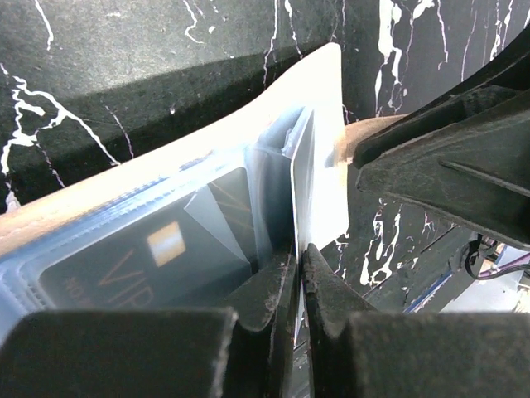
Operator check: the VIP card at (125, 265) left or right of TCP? Left
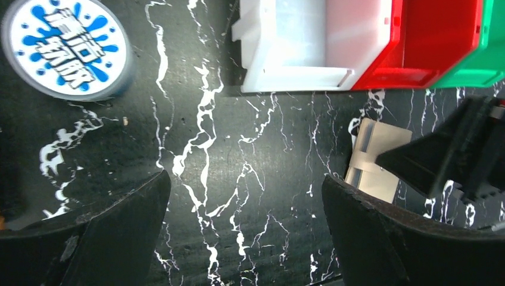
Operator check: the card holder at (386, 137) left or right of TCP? Right
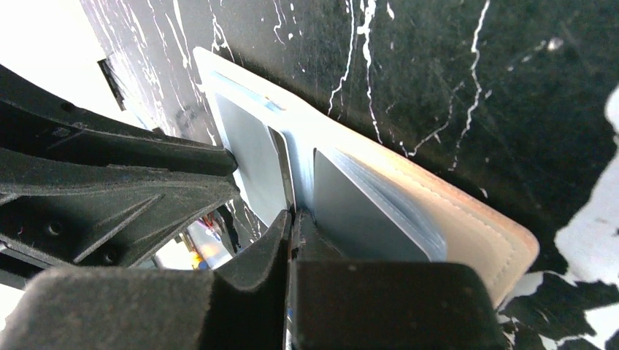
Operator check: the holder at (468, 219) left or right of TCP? Right
